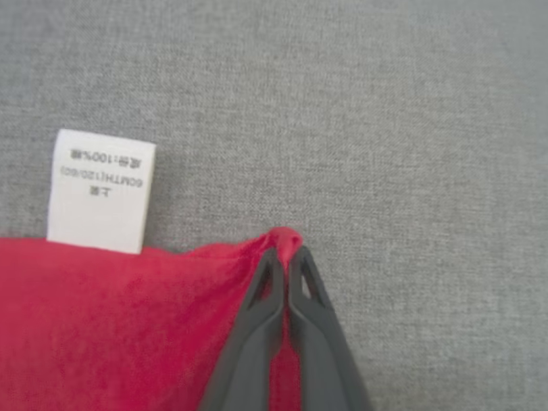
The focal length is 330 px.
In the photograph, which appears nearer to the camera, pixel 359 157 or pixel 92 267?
pixel 92 267

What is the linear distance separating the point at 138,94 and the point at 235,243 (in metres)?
0.060

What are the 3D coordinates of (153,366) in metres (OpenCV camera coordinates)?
(-0.033, 0.044, 0.092)

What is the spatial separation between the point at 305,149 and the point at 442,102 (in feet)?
0.185

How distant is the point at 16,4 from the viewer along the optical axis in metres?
0.118

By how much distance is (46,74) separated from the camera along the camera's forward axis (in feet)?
0.368

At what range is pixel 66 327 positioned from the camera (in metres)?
0.090

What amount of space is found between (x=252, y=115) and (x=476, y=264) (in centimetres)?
9.1

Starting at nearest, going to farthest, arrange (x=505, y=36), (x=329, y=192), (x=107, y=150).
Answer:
(x=107, y=150)
(x=329, y=192)
(x=505, y=36)

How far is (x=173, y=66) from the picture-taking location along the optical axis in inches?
4.59

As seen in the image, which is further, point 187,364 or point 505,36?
point 505,36

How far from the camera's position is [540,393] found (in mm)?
106

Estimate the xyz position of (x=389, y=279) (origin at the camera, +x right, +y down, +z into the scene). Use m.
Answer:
(0.037, 0.024, 0.108)

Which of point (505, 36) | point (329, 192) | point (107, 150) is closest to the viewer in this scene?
point (107, 150)

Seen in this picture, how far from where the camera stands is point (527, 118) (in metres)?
0.124

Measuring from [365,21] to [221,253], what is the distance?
0.105m

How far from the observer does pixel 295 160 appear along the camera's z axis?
0.370 ft

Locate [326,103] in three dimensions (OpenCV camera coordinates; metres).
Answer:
(0.019, -0.036, 0.118)

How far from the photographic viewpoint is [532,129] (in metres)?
0.123

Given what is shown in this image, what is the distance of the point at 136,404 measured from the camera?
0.089 metres

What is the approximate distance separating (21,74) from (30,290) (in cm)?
7.3

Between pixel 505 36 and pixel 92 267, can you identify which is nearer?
pixel 92 267
